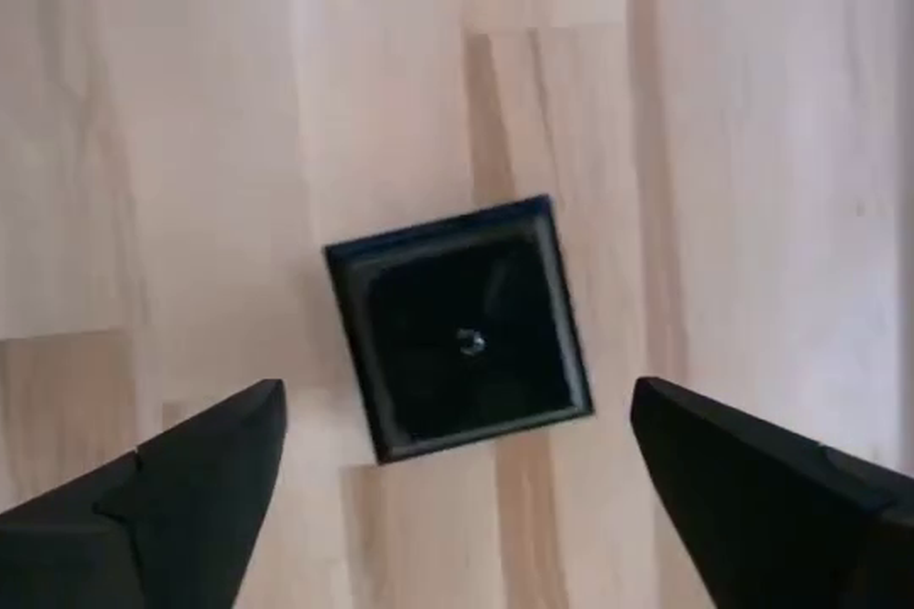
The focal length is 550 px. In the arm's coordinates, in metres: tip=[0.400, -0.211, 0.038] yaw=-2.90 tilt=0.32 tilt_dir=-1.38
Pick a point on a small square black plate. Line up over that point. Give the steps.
Small square black plate: pixel (461, 327)
Where the gripper would land: (453, 371)
Offset right in the image: about 0.002 m
Offset up in the image: about 0.012 m
Image right, in the arm's axes = (cos(yaw), sin(yaw)) = (cos(-2.90), sin(-2.90)) = (-0.971, -0.239)
Image up, in the arm's axes = (-sin(yaw), cos(yaw)) = (0.239, -0.971)
Move = offset right * image right + offset up * image up = 0.002 * (-0.971, -0.239) + 0.012 * (0.239, -0.971) = (0.001, -0.012) m
Goal = tip + move = (0.400, -0.211) + (0.001, -0.012) = (0.401, -0.223) m
Length of the move = sqrt(0.001^2 + (-0.012)^2) = 0.012 m
Lined up before moving (within 0.02 m)? 0.012 < 0.02, so yes
